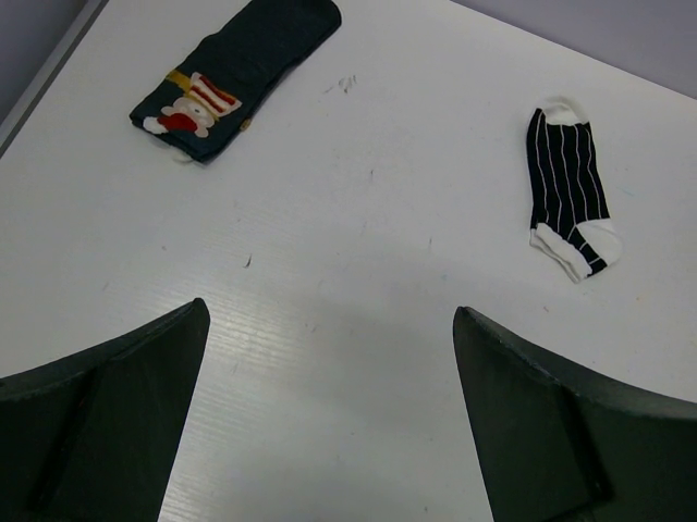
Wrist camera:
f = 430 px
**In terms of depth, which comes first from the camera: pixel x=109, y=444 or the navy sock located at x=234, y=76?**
pixel x=109, y=444

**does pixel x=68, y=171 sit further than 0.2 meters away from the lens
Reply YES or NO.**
YES.

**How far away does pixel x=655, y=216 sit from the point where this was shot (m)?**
0.460

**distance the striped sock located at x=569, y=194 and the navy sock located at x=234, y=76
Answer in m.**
0.354

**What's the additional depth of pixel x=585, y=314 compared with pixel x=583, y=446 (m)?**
0.339

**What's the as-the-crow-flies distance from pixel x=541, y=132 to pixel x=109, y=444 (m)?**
0.481

